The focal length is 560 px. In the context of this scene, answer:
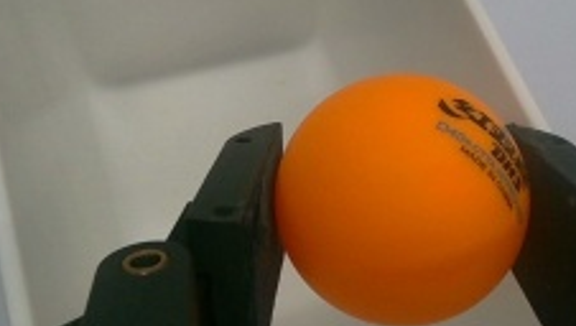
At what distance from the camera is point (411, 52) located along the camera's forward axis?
0.143 meters

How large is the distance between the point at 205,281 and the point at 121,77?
143mm

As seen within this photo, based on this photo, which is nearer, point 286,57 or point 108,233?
point 108,233

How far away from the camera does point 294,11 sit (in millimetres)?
199

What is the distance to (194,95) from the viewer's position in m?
0.208

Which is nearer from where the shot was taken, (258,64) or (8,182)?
(8,182)

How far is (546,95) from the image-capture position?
218 millimetres

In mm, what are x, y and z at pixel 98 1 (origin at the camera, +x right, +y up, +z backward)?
(-58, 50, -175)

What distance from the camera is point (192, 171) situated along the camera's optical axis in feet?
0.646

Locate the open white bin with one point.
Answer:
[52, 113]

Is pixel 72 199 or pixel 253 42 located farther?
pixel 253 42

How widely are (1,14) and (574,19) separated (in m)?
0.219

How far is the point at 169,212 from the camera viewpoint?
191 millimetres

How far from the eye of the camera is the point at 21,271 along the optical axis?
88mm

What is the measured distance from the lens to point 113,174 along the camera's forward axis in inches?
7.67

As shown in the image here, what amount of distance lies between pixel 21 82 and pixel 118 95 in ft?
0.248

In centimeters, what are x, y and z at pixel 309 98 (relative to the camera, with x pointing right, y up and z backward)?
(0.9, 2.4, -20.9)

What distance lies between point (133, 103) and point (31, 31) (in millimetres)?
53
